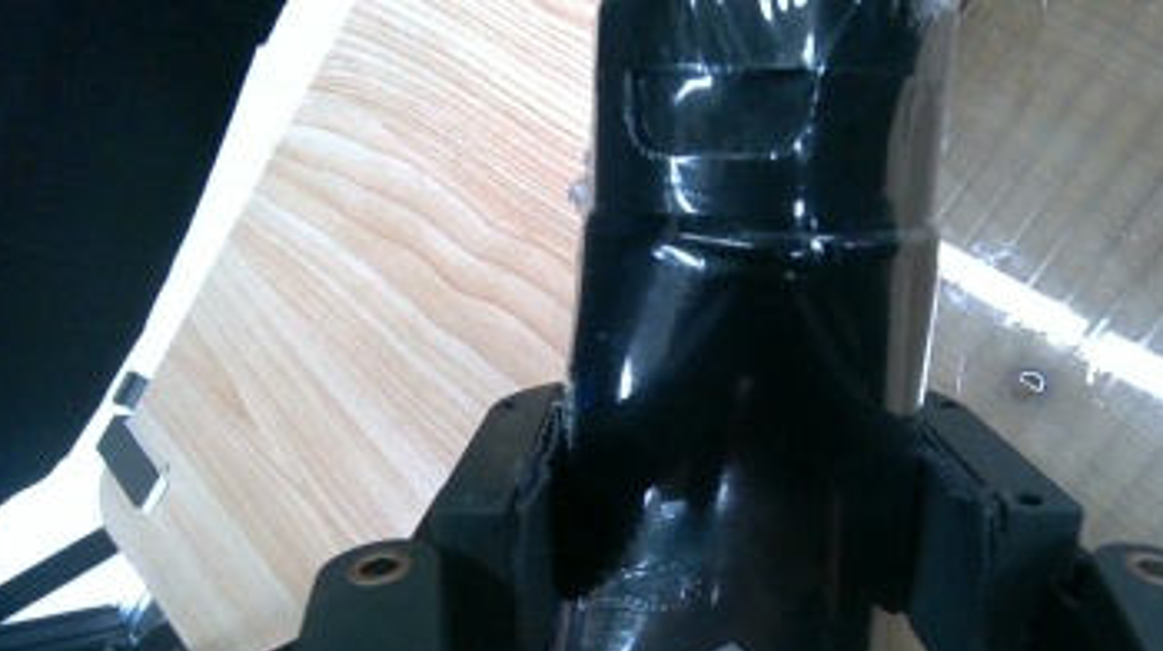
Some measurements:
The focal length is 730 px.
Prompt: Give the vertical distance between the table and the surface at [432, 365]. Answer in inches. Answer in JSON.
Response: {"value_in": 0.0}

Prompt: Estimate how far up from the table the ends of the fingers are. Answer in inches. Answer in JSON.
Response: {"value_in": 4.3}

